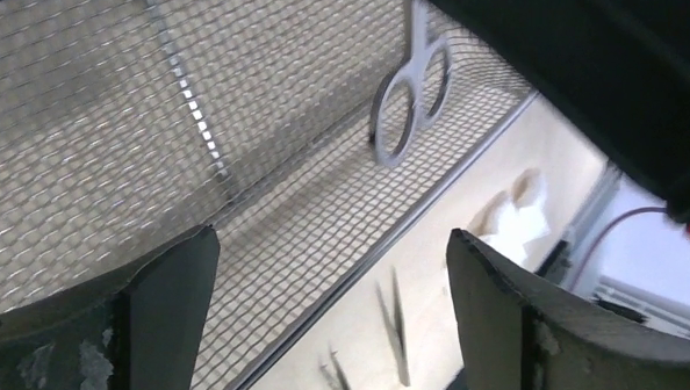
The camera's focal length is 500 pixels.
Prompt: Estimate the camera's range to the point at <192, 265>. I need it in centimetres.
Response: 12.5

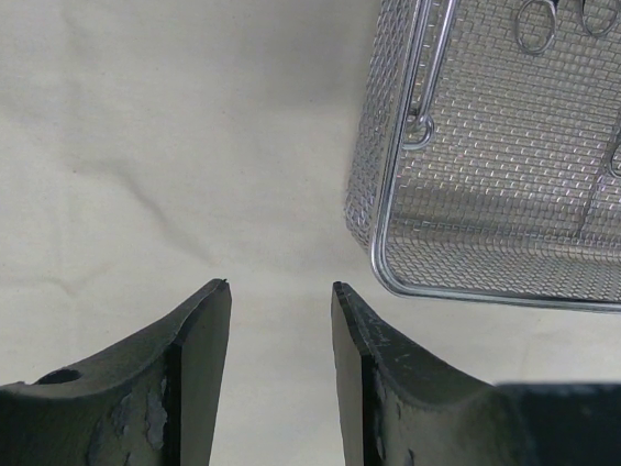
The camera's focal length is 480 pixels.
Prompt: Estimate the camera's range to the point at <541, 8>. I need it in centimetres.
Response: 25.5

